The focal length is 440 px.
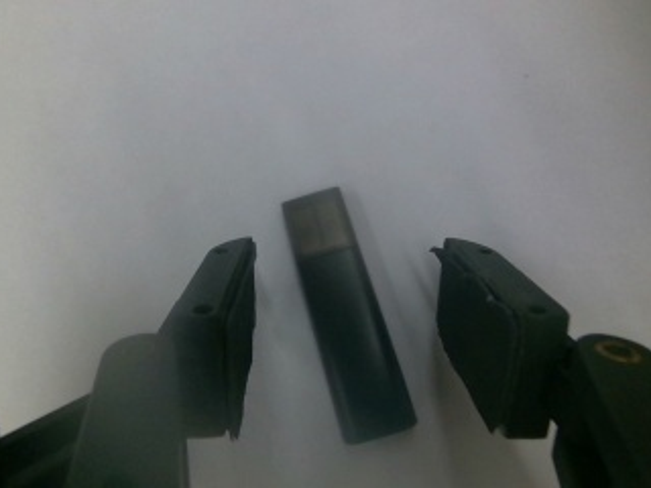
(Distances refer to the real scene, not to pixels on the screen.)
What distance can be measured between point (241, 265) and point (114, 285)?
0.179ft

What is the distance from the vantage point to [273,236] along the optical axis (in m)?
0.119

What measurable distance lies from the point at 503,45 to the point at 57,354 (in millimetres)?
148

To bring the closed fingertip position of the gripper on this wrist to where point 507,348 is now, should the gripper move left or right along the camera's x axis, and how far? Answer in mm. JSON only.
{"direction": "right", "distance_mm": 24}

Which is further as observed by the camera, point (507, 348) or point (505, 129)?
point (505, 129)

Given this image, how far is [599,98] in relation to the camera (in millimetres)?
118

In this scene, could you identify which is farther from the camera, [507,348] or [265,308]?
[265,308]

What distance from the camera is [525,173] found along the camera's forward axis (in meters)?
0.117

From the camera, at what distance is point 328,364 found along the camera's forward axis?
0.109m

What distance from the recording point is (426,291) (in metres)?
0.115

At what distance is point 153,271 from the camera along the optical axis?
0.391ft

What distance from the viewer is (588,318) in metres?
0.112

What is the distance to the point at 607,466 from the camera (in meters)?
0.052

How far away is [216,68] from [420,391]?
0.104 m

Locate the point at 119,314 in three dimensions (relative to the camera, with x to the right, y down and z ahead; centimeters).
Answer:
(-5.7, 1.9, 11.9)

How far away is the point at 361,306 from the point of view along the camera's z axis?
108mm

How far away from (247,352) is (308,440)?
0.135ft

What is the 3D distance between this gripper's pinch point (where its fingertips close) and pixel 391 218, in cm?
1.9

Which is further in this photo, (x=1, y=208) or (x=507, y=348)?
(x=1, y=208)

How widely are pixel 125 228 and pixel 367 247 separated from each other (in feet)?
0.220

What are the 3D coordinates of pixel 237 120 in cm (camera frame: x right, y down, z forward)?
(-2.5, -3.4, 12.3)

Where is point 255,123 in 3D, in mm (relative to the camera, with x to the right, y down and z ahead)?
(-20, -34, 122)

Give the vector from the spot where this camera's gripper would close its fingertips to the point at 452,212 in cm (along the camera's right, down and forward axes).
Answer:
(2.9, -1.5, 0.4)

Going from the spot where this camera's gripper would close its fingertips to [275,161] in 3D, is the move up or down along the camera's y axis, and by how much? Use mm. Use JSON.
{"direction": "up", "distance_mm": 29}

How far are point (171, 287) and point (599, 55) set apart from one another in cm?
13.0
